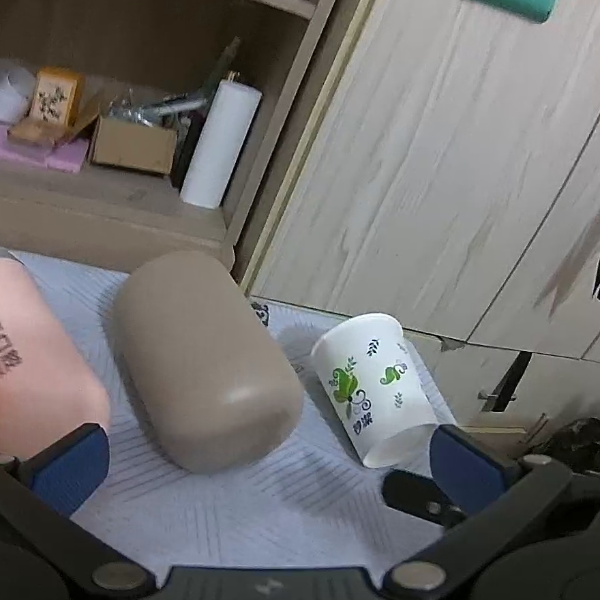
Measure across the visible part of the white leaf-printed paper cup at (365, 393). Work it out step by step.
Real span ≈ 5.4 cm
Opposite edges: (334, 406), (416, 375)
Span in the image = √((416 − 334)² + (406 − 375)²) = 88 px
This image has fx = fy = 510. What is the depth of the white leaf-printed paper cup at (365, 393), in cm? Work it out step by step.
Distance from the camera = focal length × real span ÷ span in the image = 510 × 5.4 ÷ 88 = 31.3 cm
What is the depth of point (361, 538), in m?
0.259
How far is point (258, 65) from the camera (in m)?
0.665
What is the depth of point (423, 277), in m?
0.691
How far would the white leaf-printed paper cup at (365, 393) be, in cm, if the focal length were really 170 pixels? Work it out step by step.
Distance from the camera = focal length × real span ÷ span in the image = 170 × 5.4 ÷ 88 = 10.4 cm
